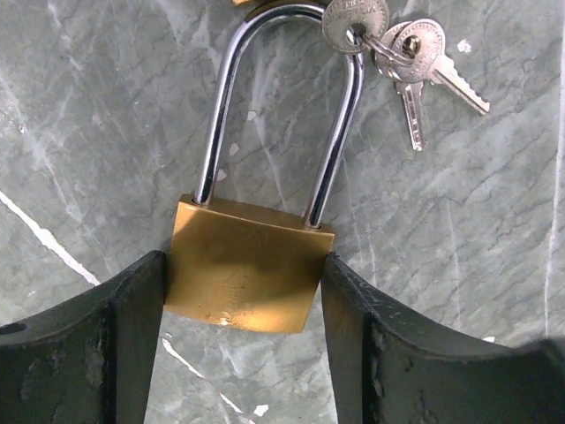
camera-to-brass padlock at x=250, y=251 distance - 138 millimetres
camera-to-silver key at x=349, y=17 distance - 113 millimetres
the silver key at x=349, y=17 side relative to gripper (left/right) - right
